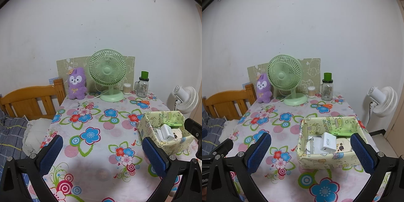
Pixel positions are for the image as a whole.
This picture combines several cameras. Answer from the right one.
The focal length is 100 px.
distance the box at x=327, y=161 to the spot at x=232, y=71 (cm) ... 95.6
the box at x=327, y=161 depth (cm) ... 20.4
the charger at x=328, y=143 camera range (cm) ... 25.2
